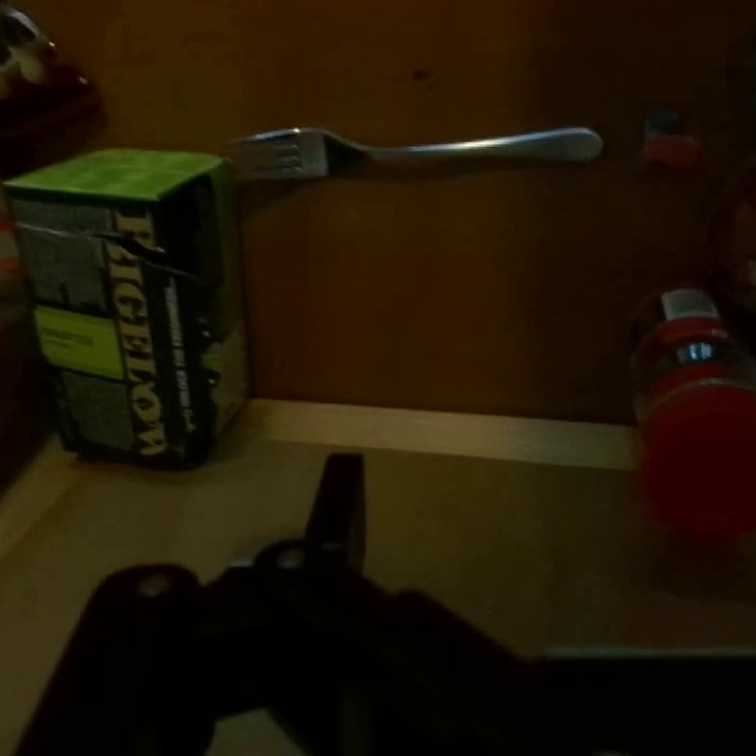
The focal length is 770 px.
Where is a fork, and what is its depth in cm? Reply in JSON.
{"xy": [425, 149], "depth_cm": 36.5}
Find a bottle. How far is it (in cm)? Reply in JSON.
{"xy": [713, 461], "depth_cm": 25.6}
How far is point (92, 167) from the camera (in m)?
0.354
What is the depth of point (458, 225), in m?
0.381
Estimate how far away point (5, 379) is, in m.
0.374
